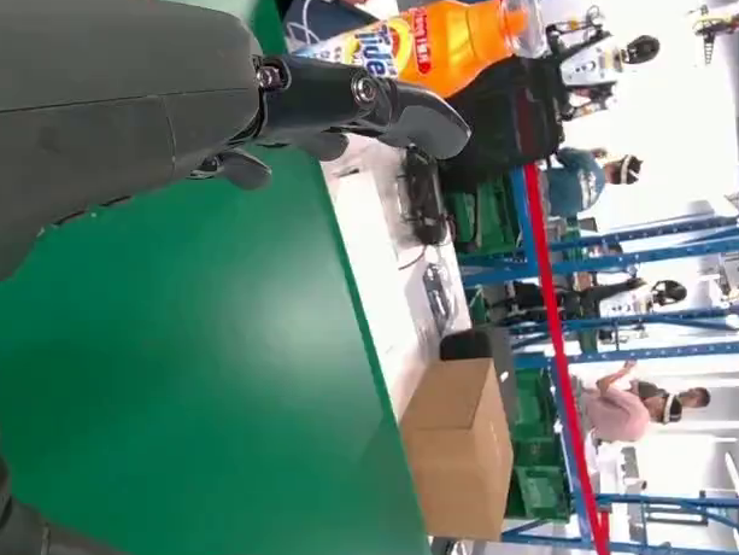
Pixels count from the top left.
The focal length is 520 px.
The z-distance from the camera to pixel [364, 52] is 0.549 meters.
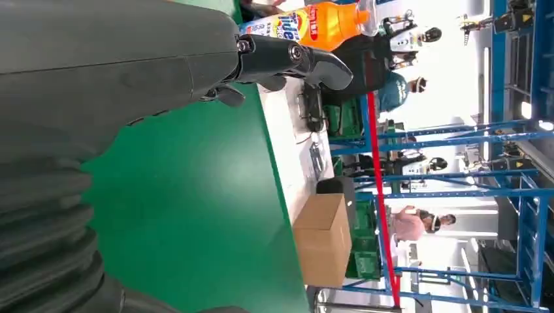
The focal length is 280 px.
The z-distance from the camera to pixel [293, 83] is 0.883 meters.
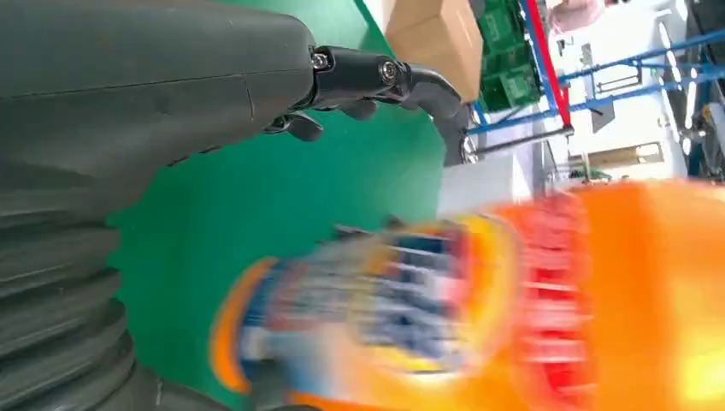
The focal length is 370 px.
The z-distance from the camera to pixel [185, 326] is 0.315 meters.
